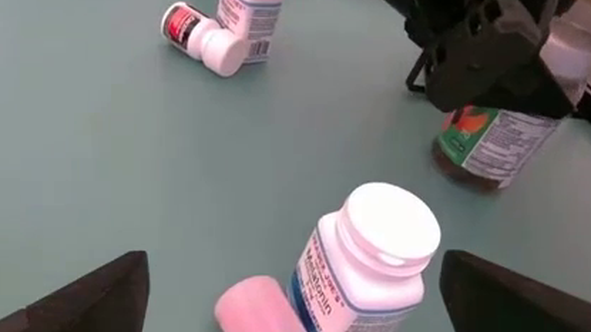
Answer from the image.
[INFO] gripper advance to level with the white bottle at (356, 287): 5.9 cm
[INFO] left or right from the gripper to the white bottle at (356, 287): right
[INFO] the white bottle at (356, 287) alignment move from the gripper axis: right 3.1 cm; down 4.4 cm
